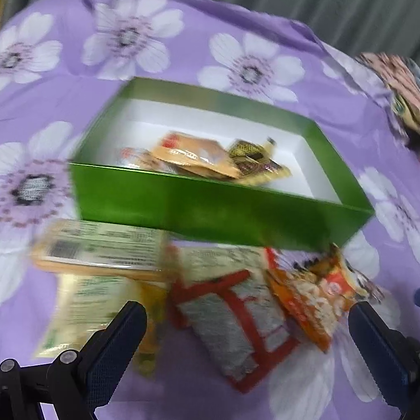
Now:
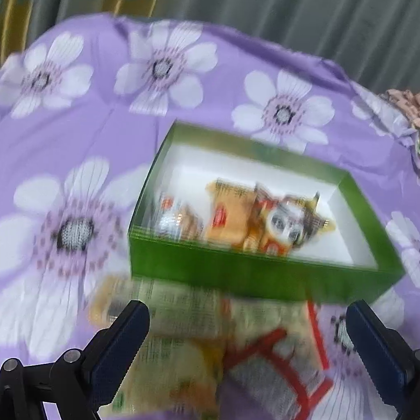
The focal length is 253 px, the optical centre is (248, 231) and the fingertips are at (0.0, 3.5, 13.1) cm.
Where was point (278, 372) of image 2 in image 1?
[229, 315]
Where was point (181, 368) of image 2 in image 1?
[115, 306]
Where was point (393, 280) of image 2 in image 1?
[361, 221]
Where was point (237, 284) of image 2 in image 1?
[188, 221]
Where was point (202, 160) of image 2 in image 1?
[161, 113]
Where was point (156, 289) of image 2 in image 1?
[101, 228]
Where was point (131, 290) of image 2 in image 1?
[77, 229]
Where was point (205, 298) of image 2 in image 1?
[151, 232]
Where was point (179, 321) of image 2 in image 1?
[117, 255]
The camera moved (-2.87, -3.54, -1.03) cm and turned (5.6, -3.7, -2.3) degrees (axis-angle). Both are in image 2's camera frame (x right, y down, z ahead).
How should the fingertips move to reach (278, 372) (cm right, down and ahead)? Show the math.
Match in image 1: (229, 315)
Lens distortion: too large to triangulate
Estimated depth ≈ 17.0 cm
Right of the camera ≈ 2.3 cm
Down from the camera ≈ 10.8 cm
From the fingertips = (right, down, depth) - fingertips = (2.3, 10.8, 17.0) - (0.0, 3.5, 13.1) = (2.3, 7.3, 3.9) cm
If I closed now, would that point be between the fingertips? no
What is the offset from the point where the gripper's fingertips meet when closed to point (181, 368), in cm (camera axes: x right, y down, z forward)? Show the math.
Match in image 1: (115, 306)
Lens distortion: too large to triangulate
Estimated depth ≈ 13.9 cm
Right of the camera ≈ -4.2 cm
Down from the camera ≈ 8.7 cm
From the fingertips = (right, down, depth) - fingertips = (-4.2, 8.7, 13.9) - (0.0, 3.5, 13.1) = (-4.2, 5.2, 0.8) cm
If I closed now, would that point be between the fingertips? no
